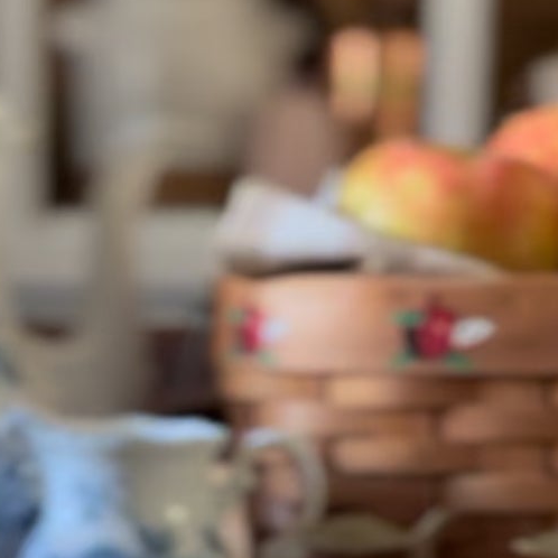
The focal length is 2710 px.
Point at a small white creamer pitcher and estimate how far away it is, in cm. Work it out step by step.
Position in the image: (149, 514)
Edge pixels: (27, 538), (322, 487)
Apparent size = √((322 − 27)² + (538 − 487)²) = 299 px
Actual size ≈ 9.7 cm
Distance from the camera = focal length × actual size / apparent size = 2710 × 9.7 / 299 = 87.9 cm
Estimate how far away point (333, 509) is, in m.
0.92
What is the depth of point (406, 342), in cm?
89.3
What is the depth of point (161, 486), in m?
0.87
